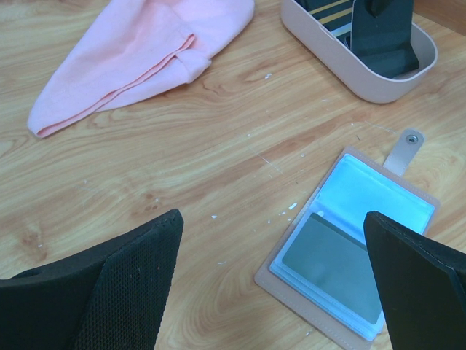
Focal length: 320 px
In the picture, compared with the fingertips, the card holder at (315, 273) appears lower.
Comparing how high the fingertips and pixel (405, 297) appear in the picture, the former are higher.
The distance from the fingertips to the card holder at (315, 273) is 119 millimeters.
